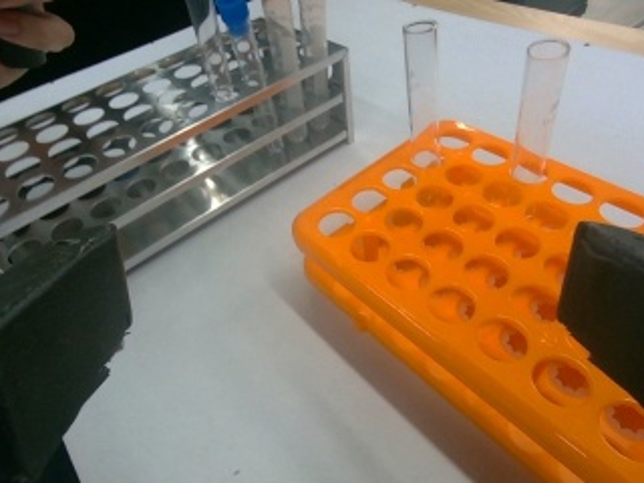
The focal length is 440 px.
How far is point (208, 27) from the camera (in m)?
0.239
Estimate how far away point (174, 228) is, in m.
0.275
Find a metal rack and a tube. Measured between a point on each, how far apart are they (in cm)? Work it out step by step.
Metal rack: pixel (143, 155), depth ≈ 23.4 cm
Tube: pixel (548, 59), depth ≈ 16.5 cm
Gap across the image ≈ 18.1 cm
Depth gap = 23.4 - 16.5 = 6.9 cm
Distance = sqrt(gap across the image^2 + depth gap^2) = sqrt(18.1^2 + 6.9^2) = 19.4 cm
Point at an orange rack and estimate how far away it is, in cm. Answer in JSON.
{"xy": [435, 240], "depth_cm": 20.0}
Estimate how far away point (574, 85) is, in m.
0.352
